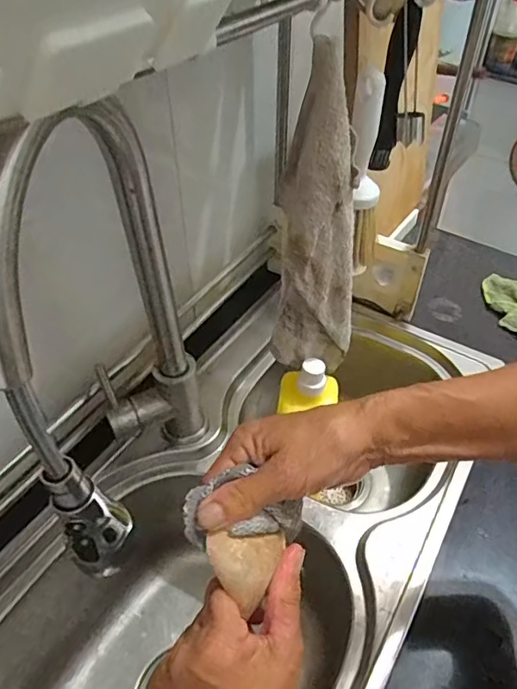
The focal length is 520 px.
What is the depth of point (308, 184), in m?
0.499
